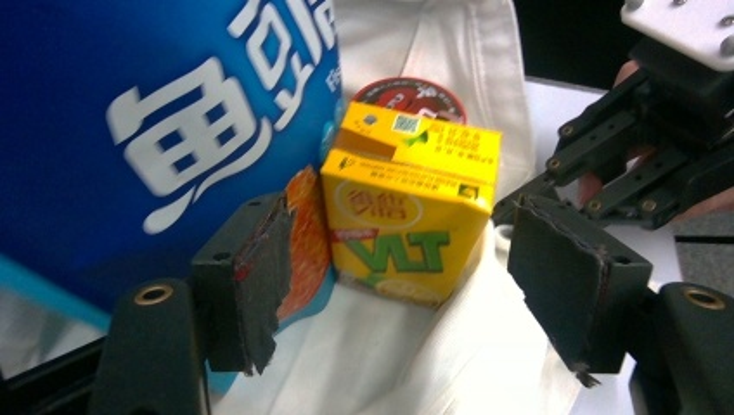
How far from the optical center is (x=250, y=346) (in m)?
0.075

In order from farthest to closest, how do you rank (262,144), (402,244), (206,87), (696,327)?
1. (402,244)
2. (262,144)
3. (206,87)
4. (696,327)

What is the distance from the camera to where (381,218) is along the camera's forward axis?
15.3 cm

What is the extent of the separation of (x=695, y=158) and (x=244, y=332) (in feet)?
0.668

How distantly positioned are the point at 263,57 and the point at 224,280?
0.072 metres

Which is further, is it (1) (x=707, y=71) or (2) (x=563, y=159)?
(2) (x=563, y=159)

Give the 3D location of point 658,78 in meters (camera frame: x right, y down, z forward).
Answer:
(0.131, -0.057, 0.166)

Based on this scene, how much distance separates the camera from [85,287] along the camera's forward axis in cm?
8.9

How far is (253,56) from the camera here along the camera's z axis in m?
0.106

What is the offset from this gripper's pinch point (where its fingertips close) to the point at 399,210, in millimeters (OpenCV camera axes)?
(2, -6, 33)

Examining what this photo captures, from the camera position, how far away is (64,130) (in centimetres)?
7.1

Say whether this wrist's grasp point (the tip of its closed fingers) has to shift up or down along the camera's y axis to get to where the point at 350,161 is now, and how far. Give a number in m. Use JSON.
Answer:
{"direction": "up", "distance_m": 0.024}

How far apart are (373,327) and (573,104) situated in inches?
9.84

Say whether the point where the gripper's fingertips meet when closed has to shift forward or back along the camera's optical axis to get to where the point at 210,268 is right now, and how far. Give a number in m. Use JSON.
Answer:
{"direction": "back", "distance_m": 0.044}

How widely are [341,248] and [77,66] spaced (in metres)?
0.129

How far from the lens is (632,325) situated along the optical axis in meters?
0.070

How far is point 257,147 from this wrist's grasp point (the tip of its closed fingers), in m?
0.050

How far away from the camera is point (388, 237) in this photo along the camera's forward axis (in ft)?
0.538

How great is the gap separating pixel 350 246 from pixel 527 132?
127 millimetres

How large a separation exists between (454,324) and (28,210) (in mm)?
133

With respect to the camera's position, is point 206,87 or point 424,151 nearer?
point 206,87

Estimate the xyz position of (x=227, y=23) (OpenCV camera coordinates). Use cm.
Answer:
(-3.6, -4.8, 9.6)

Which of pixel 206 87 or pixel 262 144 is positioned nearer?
pixel 206 87

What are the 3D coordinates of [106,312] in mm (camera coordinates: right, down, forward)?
(-67, 27, 96)

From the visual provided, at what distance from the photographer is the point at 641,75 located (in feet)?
0.643

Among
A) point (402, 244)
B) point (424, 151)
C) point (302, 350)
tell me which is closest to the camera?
point (424, 151)

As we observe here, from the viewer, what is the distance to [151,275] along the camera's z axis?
0.346ft
